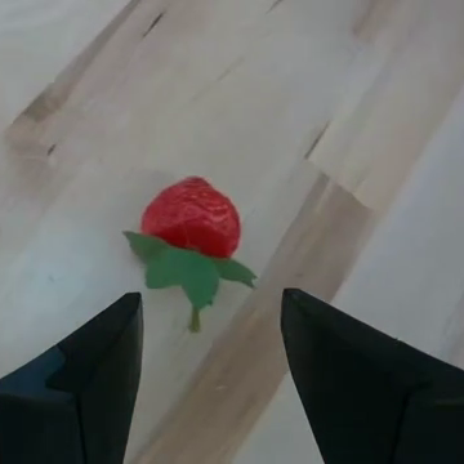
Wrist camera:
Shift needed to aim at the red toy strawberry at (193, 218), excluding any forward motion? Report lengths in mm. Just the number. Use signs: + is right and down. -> (-4, -17)
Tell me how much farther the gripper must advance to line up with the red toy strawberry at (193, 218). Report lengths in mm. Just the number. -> 24
